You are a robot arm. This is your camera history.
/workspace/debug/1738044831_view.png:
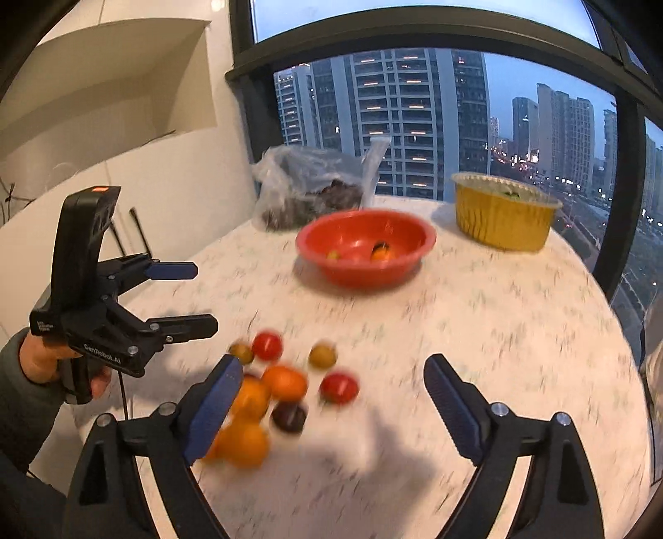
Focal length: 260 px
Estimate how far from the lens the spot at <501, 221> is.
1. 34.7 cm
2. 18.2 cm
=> 1. 34.7 cm
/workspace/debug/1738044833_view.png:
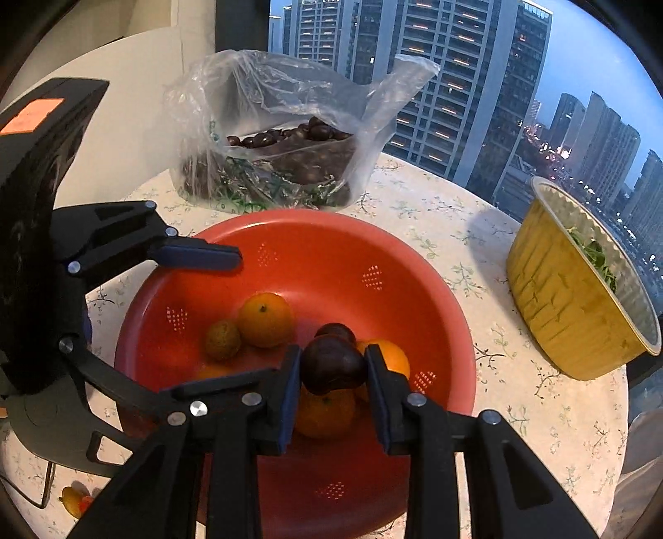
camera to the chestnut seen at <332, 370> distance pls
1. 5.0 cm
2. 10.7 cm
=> 2. 10.7 cm
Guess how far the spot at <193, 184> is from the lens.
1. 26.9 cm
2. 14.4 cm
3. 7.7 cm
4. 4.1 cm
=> 1. 26.9 cm
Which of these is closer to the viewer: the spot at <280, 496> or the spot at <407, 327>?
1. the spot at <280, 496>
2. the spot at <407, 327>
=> 1. the spot at <280, 496>
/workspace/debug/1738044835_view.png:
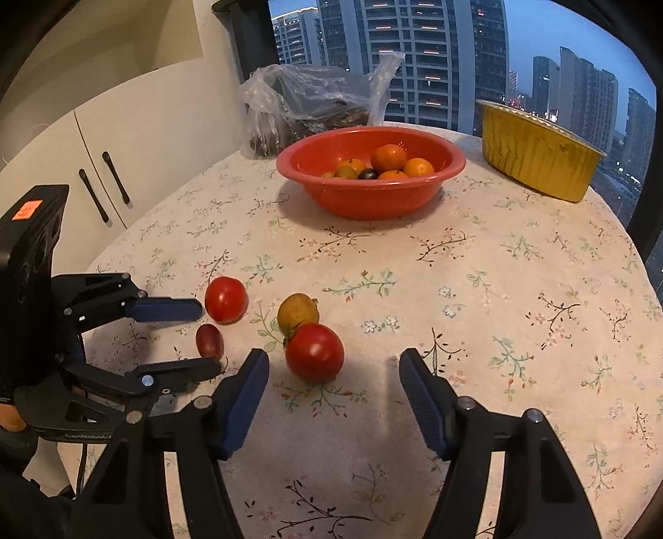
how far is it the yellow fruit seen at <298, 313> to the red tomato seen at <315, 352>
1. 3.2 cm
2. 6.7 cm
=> 1. 3.2 cm
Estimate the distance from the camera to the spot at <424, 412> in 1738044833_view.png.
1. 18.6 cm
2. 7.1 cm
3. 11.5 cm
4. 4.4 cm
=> 2. 7.1 cm
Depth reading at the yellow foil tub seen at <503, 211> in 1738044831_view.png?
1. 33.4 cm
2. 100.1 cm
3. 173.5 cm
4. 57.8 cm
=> 1. 33.4 cm
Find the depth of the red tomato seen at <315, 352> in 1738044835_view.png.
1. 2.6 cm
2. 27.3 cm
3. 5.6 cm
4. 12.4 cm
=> 4. 12.4 cm
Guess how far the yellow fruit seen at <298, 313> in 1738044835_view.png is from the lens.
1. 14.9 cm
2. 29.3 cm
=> 1. 14.9 cm
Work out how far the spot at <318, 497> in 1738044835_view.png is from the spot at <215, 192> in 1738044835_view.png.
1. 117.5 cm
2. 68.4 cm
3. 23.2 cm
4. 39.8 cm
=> 4. 39.8 cm
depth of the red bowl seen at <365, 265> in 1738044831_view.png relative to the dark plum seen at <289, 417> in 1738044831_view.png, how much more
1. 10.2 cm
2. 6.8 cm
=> 1. 10.2 cm
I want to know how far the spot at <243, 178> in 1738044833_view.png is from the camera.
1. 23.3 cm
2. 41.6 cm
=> 1. 23.3 cm
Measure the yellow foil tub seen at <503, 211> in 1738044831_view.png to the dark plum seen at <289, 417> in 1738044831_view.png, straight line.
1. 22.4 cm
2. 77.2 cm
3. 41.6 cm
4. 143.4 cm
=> 3. 41.6 cm
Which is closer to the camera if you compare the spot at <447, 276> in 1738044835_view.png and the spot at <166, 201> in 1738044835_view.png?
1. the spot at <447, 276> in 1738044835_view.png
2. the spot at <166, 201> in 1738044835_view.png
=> 1. the spot at <447, 276> in 1738044835_view.png
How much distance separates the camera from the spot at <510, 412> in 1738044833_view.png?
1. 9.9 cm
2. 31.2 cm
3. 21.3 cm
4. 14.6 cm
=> 4. 14.6 cm
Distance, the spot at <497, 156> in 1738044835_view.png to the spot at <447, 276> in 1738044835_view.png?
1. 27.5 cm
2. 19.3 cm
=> 1. 27.5 cm
